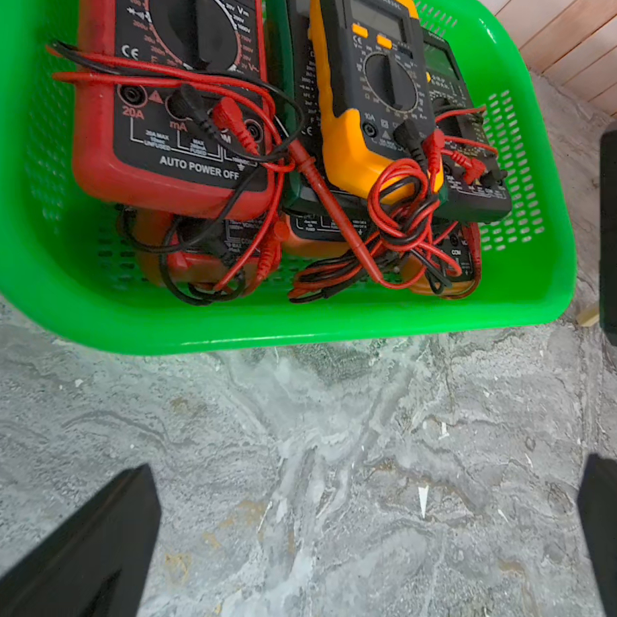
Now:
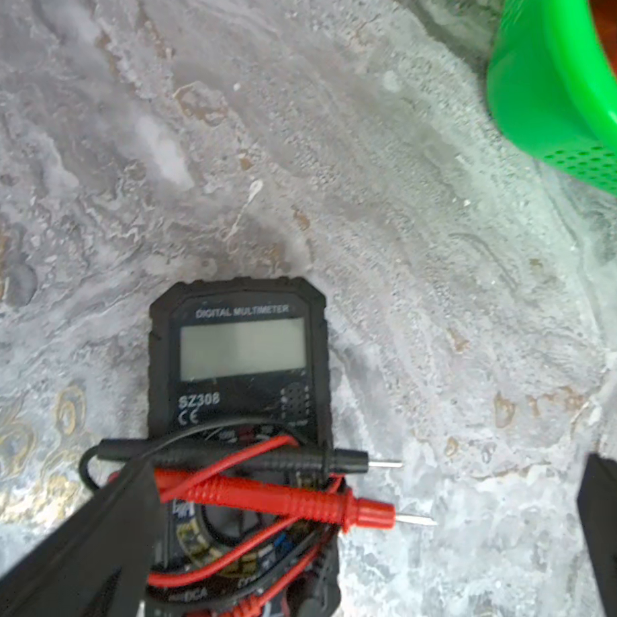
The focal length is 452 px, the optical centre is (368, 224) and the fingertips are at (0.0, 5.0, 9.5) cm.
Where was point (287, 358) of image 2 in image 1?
out of view
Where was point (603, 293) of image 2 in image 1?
[262, 392]
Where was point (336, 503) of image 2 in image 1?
out of view
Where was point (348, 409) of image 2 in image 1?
out of view
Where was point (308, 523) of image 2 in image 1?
out of view
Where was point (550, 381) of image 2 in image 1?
[224, 505]
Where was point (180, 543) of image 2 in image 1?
out of view
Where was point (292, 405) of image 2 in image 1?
out of view
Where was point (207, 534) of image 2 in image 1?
out of view
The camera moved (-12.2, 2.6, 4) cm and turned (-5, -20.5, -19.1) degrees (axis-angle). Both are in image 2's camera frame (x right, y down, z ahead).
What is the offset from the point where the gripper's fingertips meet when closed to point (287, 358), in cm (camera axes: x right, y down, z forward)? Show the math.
In image 1: out of view, so can't triangulate
Depth ≈ 17.1 cm
Right of the camera ≈ -3.1 cm
Down from the camera ≈ 4.8 cm
Offset = (right, down, depth) - fingertips = (-3.1, 4.8, 17.1) - (0.0, 5.0, 9.5) = (-3.1, -0.2, 7.6) cm
Would the fingertips close on that exact spot? no
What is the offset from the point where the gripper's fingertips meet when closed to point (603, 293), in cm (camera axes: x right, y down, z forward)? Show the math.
In image 1: (262, 392)
Lens distortion: small
Corrected for the turn = (262, 392) rotated by (5, 20.5, 19.1) degrees = (384, 329)
Disparity in x = 384 - 603 = -219 px
Pixels from centre = 384 - 368 = 16 px
Depth = (focal length × move right - pixels from centre × move ahead) / disparity = (452 × (-12.2) - 16 × 4) / (-219) = (-5514.4 - 64) / (-219) = -5578.4 / (-219) = 25.5 cm
Right of the camera ≈ 13.3 cm
Down from the camera ≈ 3.6 cm
Offset = (right, down, depth) - fingertips = (13.3, 3.6, 25.5) - (0.0, 5.0, 9.5) = (13.3, -1.4, 16.0) cm
Would the fingertips close on that exact spot? no
